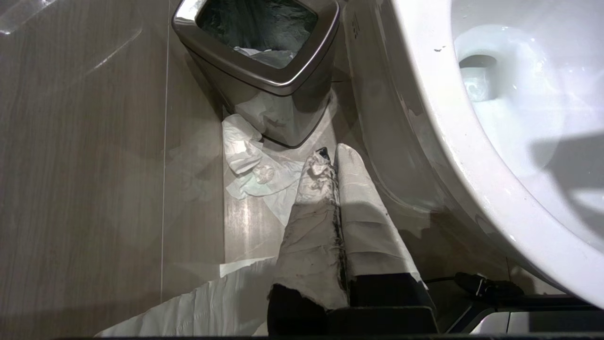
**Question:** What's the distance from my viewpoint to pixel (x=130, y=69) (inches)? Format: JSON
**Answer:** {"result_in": 14.7}

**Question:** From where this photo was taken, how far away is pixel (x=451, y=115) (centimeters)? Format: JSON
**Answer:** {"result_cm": 30.1}

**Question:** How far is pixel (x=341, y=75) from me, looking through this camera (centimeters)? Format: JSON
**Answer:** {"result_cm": 75.7}

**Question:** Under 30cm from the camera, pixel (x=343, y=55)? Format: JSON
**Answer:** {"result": false}

